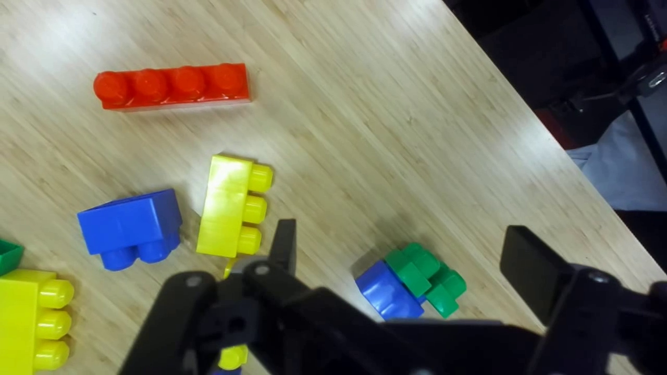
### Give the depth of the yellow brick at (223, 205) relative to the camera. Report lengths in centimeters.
36.2 cm

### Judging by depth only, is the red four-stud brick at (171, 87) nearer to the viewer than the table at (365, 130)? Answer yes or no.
yes

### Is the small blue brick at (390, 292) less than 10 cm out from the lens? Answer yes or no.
no

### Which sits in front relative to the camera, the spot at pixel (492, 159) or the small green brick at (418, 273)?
the small green brick at (418, 273)

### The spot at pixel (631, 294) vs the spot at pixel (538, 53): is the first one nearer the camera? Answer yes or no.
yes

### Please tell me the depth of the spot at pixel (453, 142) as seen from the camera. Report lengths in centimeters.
40.6 cm

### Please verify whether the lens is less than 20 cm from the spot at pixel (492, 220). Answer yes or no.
no

